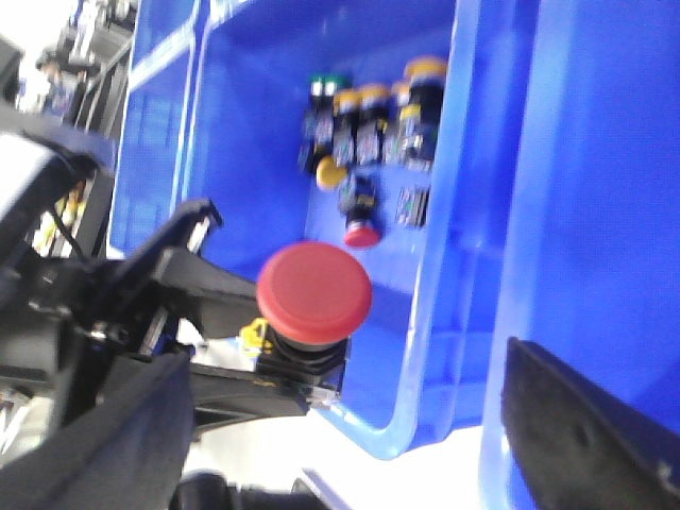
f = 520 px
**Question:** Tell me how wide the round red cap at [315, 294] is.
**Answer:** about 1.5 inches

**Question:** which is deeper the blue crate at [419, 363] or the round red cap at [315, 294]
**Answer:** the blue crate

